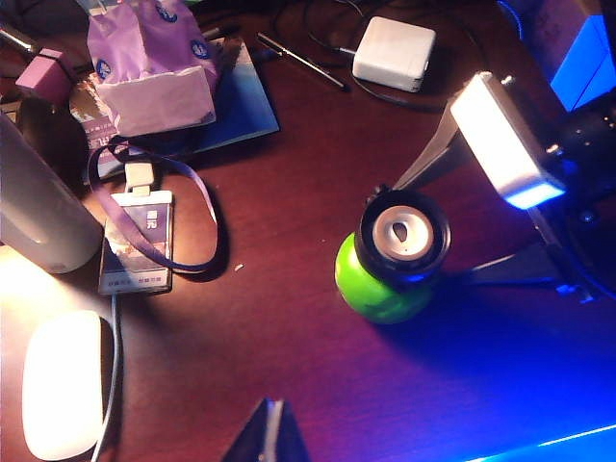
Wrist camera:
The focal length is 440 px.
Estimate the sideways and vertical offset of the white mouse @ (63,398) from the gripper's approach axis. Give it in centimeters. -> 18.6 cm to the left and 19.6 cm down
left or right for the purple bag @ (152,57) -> Left
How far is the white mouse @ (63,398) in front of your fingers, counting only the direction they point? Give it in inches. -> Approximately 6.5 in
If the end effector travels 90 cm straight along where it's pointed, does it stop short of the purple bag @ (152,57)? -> Nope
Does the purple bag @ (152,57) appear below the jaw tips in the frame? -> Nope
